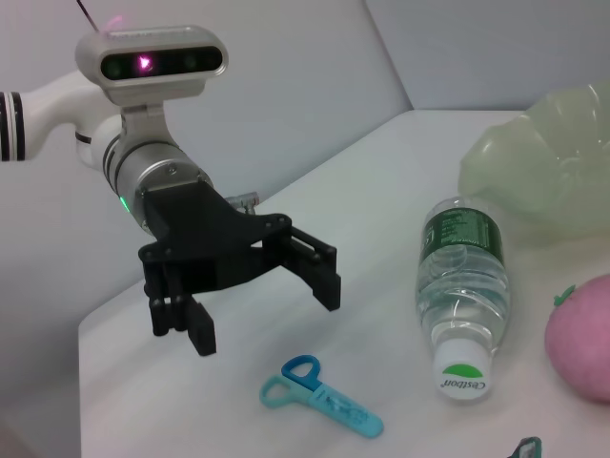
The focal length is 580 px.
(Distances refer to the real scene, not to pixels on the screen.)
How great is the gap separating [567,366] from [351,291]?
0.242 meters

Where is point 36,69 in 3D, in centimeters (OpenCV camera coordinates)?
(-34.3, -20.1, 72.8)

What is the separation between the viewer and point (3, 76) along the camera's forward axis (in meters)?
0.716

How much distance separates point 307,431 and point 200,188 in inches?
6.94

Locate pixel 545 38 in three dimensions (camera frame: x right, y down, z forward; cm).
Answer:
(24.7, -20.2, 61.5)

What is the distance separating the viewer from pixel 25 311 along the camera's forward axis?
0.778 meters

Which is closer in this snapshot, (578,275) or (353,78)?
(578,275)

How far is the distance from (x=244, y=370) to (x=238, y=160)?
1.428ft

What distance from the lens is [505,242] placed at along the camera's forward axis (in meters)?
0.470

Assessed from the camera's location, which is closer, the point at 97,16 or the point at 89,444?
the point at 89,444

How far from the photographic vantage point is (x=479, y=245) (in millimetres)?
386

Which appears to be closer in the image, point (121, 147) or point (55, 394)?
point (121, 147)

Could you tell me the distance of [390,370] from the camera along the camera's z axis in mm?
402

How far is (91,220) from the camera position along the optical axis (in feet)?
2.600

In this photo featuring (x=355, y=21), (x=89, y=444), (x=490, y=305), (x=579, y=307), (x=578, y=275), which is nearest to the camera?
(x=579, y=307)

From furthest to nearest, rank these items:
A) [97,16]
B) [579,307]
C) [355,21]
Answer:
[355,21], [97,16], [579,307]

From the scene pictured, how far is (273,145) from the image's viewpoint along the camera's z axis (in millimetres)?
873

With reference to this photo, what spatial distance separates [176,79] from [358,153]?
1.762ft

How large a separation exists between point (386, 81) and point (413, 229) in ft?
1.363

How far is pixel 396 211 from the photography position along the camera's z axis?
622mm

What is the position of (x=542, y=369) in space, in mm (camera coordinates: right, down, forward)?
(135, 81, 340)

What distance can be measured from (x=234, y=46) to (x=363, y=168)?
25.0cm

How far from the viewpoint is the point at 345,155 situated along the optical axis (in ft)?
2.896
